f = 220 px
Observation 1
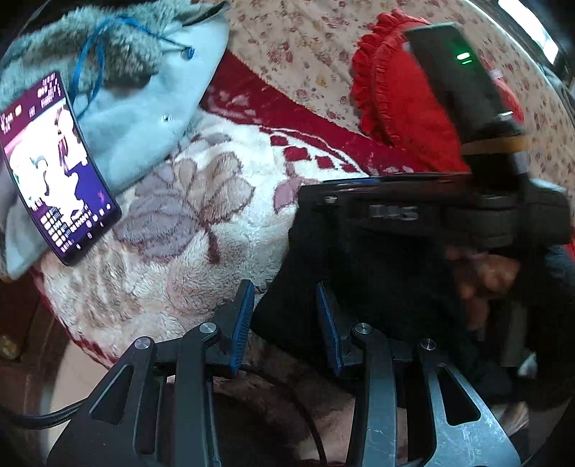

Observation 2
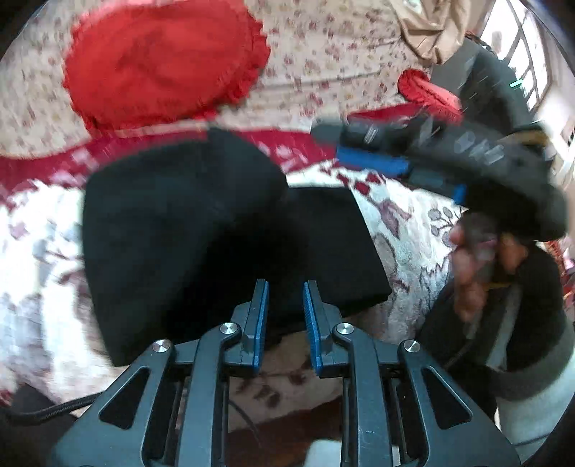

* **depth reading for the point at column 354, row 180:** 11.5 in
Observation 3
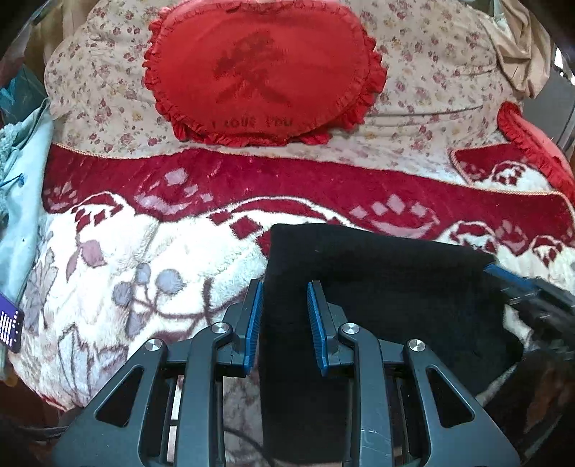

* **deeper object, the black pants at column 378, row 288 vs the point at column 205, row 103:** The point at column 205, row 103
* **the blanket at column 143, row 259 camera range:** 6.9 in
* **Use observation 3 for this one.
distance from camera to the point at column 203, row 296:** 6.5 in
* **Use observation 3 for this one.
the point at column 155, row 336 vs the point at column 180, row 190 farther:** The point at column 180, row 190
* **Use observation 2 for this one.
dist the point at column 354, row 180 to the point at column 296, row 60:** 15.1 in
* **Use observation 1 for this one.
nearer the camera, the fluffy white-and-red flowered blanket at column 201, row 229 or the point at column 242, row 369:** The point at column 242, row 369
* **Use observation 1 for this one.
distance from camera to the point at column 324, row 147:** 9.7 in
